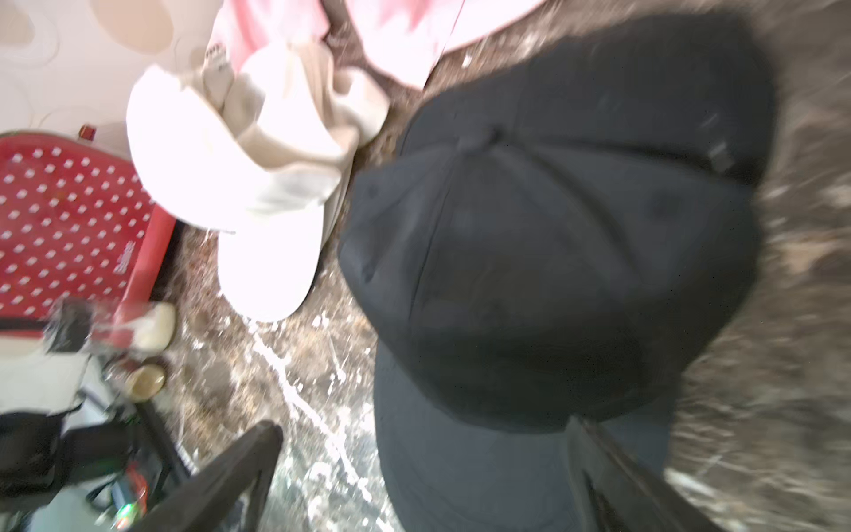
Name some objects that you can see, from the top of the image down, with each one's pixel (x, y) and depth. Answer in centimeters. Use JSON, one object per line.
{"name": "pink cloth", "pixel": [404, 40], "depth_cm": 24.8}
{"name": "white baseball cap", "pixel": [261, 157], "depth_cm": 22.5}

